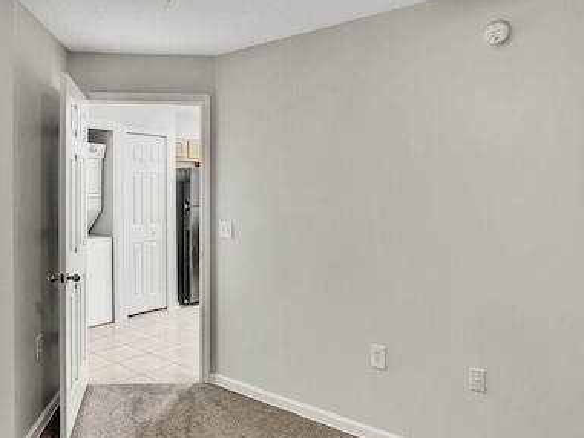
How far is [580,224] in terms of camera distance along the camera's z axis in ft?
7.48

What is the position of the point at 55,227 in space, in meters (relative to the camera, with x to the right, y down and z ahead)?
(-1.48, 0.05, 3.02)

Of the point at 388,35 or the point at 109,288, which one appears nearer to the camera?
the point at 388,35

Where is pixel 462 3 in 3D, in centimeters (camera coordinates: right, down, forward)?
(81, -104, 253)

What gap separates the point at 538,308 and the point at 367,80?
143cm

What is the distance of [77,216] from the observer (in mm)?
2951

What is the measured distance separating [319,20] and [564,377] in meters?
2.14

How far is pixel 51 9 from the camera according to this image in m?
2.51

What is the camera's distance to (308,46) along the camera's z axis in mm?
3057

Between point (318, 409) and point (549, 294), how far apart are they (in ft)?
4.81

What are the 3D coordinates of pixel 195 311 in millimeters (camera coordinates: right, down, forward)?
(-1151, 1093, 5865)

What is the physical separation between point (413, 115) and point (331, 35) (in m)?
0.71

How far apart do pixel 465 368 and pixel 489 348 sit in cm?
16

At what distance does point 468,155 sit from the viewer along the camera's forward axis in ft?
8.31

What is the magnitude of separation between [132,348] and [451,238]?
3032mm

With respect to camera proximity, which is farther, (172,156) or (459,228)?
(172,156)

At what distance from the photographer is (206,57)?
137 inches

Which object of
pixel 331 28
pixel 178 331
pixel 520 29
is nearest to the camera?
pixel 520 29

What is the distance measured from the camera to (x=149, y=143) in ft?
18.1

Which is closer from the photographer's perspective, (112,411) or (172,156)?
(112,411)

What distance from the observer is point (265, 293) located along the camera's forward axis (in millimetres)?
3308

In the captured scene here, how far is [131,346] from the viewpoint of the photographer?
14.5 ft

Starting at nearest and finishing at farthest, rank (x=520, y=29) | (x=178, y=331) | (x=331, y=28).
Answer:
1. (x=520, y=29)
2. (x=331, y=28)
3. (x=178, y=331)
